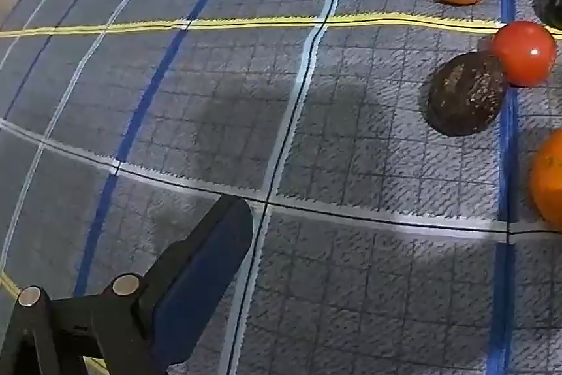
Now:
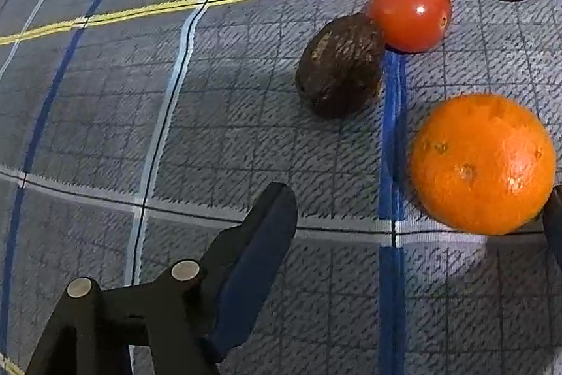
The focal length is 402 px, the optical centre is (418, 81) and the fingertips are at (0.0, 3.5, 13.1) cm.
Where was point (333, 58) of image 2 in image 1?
[471, 87]
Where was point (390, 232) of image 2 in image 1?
[505, 231]
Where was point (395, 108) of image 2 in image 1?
[508, 131]
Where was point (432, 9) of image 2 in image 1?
[543, 52]
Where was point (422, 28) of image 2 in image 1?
[535, 67]
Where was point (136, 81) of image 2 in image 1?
[254, 87]
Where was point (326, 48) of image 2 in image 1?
[461, 78]
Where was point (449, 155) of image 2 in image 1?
out of view
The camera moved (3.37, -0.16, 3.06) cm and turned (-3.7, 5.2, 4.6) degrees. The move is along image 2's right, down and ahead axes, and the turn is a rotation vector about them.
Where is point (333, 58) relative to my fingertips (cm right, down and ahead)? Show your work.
In image 1: (471, 87)
Lens distortion: small
With the camera's turn undone = (471, 87) rotated by (3.7, -5.2, -4.6) degrees = (434, 58)
Shift in x = 434 − 333 = 101 px
Pixels from centre = 434 − 418 = 16 px
Depth = (focal length × move right − pixels from centre × move ahead) / shift = (402 × 3.37 − 16 × 3.06) / 101 = (1354.74 − 48.96) / 101 = 1305.78 / 101 = 12.9 cm
Right of the camera = (x − centre x) × depth / focal length = (333 − 418) × 12.9 / 402 = -2.7 cm
Down from the camera = (y − centre y) × depth / focal length = (58 − 81) × 12.9 / 402 = -0.7 cm
From the fingertips = (right, down, depth) − fingertips = (-2.7, -0.7, 12.9) − (0.0, 3.5, 13.1) = (-2.7, -4.2, -0.2) cm
Between the fingers? no
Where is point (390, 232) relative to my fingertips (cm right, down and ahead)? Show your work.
In image 1: (505, 231)
Lens distortion: too large to triangulate
Depth by eye ≈ 12.2 cm
Right of the camera ≈ -0.9 cm
Down from the camera ≈ 4.8 cm
From the fingertips = (right, down, depth) − fingertips = (-0.9, 4.8, 12.2) − (0.0, 3.5, 13.1) = (-0.9, 1.3, -0.9) cm
Between the fingers? maybe
